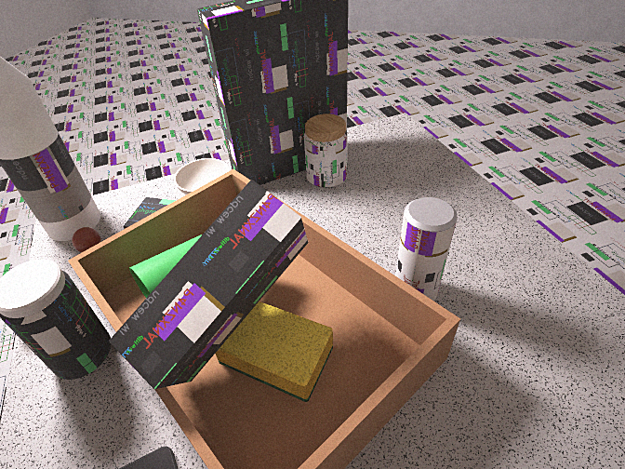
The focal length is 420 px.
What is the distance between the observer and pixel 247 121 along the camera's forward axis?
0.630m

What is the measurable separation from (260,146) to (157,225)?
21.1 centimetres

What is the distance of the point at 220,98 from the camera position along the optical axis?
606 millimetres

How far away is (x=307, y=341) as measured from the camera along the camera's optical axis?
17.60 inches

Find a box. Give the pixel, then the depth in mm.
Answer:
[211, 288], 364 mm

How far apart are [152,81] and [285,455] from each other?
2.710 metres

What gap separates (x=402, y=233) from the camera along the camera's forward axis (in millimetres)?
467

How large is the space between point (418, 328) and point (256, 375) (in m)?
0.184

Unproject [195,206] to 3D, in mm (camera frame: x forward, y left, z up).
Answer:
(596, 170, 41)

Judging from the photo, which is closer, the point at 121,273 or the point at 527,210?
the point at 121,273

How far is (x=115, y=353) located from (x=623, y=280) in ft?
4.708

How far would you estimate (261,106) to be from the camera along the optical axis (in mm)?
625

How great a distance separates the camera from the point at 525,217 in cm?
62.8

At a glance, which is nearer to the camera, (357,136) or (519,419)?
(519,419)

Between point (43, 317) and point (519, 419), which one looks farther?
point (519, 419)

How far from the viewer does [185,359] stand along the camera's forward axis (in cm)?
36.3

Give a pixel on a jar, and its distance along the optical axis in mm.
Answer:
(325, 150), 643 mm

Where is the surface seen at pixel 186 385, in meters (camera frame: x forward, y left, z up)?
(0.455, 0.141, -0.168)

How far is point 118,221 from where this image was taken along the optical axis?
26.19 inches

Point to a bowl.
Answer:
(199, 174)

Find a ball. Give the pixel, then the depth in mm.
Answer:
[86, 238], 590 mm
